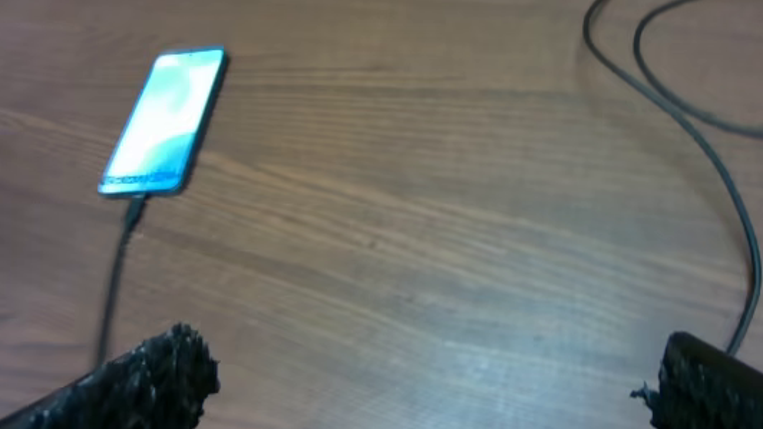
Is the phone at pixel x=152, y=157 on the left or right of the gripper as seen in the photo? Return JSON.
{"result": "left"}
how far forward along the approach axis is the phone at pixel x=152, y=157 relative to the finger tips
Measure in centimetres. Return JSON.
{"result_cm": 29.4}
